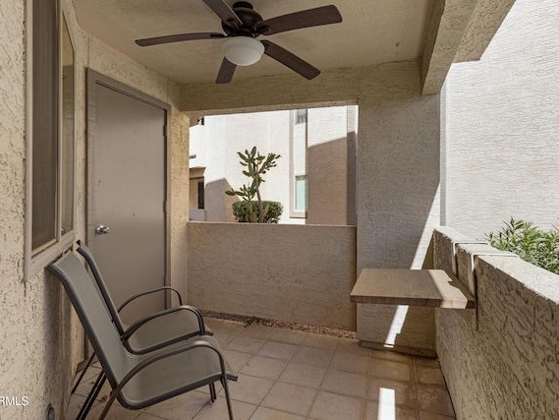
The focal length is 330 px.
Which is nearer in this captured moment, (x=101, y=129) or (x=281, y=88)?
(x=101, y=129)

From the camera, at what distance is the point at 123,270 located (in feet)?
10.0

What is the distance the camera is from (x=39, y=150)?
1.38 m

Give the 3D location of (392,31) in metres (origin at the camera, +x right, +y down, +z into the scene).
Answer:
(0.89, -1.41, 2.65)

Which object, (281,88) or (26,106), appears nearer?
(26,106)

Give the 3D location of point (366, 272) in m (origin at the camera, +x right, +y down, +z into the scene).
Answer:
(0.58, 0.42, 2.23)

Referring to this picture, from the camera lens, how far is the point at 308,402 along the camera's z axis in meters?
2.34

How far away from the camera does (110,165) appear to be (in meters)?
2.92

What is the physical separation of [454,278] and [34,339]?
2.11 meters

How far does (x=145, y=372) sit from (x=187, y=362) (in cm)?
22

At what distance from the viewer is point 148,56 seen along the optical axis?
123 inches

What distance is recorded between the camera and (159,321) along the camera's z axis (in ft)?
8.14

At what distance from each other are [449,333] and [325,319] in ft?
4.55

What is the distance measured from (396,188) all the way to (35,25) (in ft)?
9.44

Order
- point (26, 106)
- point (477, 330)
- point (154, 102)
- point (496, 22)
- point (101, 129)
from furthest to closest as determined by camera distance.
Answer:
point (154, 102), point (101, 129), point (496, 22), point (477, 330), point (26, 106)

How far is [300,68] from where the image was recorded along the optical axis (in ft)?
8.37

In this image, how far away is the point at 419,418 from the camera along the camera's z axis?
2.18m

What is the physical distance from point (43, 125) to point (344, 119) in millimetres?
6923

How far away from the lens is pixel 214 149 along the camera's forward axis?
988cm

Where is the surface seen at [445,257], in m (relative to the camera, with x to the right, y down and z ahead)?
(1.21, 0.34, 2.45)

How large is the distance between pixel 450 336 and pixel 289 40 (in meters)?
2.61

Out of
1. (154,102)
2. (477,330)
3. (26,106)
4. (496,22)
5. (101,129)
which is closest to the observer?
(26,106)

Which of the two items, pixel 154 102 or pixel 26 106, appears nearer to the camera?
pixel 26 106
